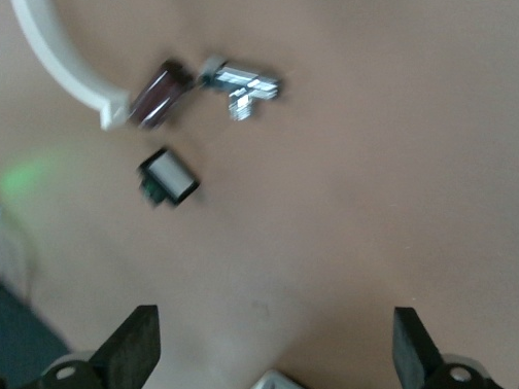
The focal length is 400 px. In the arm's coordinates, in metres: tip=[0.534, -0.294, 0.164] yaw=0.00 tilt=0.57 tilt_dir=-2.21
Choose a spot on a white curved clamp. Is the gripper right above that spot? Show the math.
White curved clamp: pixel (52, 44)
Where the gripper would land: (365, 153)
Error right in the picture: about -0.274 m
Error up in the picture: about 0.066 m
Picture right, in the arm's axes = (cos(yaw), sin(yaw)) = (cos(0.00), sin(0.00)) = (1.000, 0.000)
Picture up, in the arm's axes = (-sin(yaw), cos(yaw)) = (0.000, 1.000)
Move = error right * picture right + error up * picture up = -0.274 * (1.000, 0.000) + 0.066 * (0.000, 1.000) = (-0.274, 0.066) m
New position = tip + move = (0.534, -0.294) + (-0.274, 0.066) = (0.260, -0.228) m
Distance to move = sqrt((-0.274)^2 + 0.066^2) = 0.282 m
Lined up (within 0.02 m)? 0.282 >= 0.02, so no
